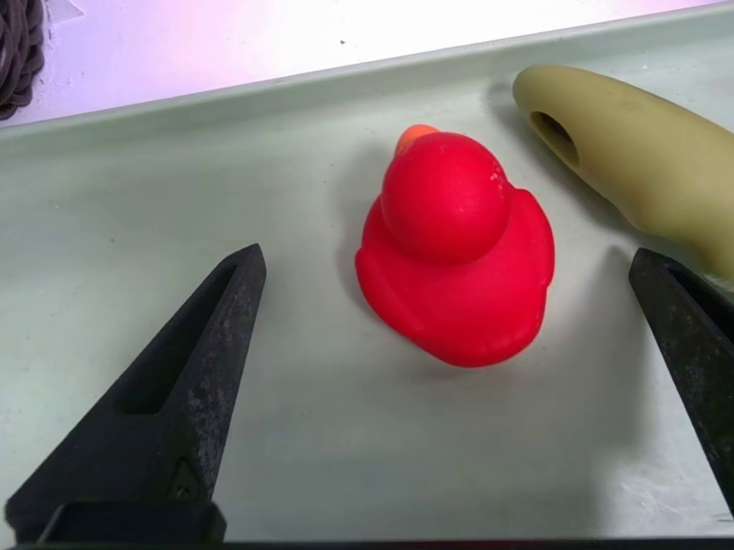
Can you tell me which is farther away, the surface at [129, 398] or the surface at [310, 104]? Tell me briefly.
The surface at [310, 104] is farther.
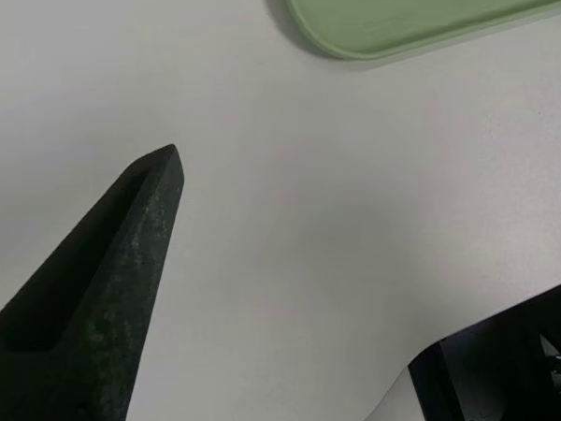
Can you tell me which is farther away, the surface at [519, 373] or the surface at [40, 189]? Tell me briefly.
The surface at [519, 373] is farther.
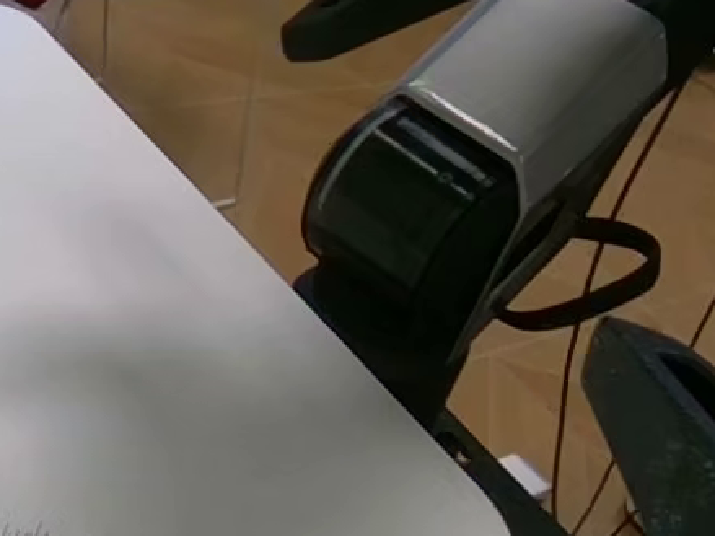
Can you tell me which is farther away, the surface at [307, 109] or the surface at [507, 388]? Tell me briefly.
The surface at [307, 109] is farther.
